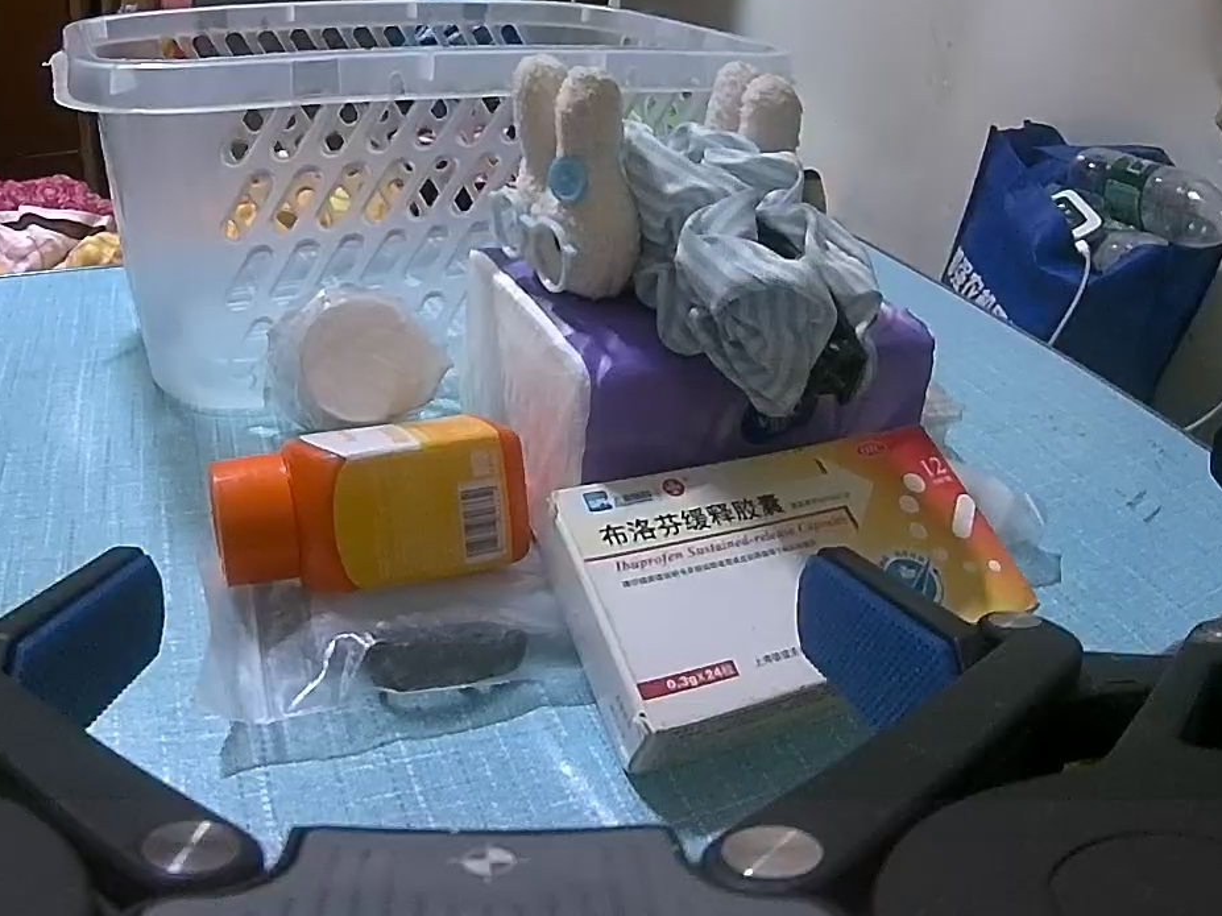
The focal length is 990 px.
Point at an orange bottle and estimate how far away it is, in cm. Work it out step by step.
Position in the image: (386, 506)
Edges: (213, 529), (527, 489)
Size in pixels = sqrt((527 - 213)^2 + (529 - 489)^2) = 317 px
Real size: about 8.1 cm
Depth = focal length * real size / size in pixels = 990 * 8.1 / 317 = 25.3 cm
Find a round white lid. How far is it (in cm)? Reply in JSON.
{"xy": [360, 355], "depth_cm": 27.9}
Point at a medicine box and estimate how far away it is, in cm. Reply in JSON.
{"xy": [756, 559], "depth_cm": 22.8}
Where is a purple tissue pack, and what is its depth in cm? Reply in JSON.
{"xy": [716, 388], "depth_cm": 24.8}
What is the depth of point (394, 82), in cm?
30.4
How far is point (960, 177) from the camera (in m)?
1.00
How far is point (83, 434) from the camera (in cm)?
33.2
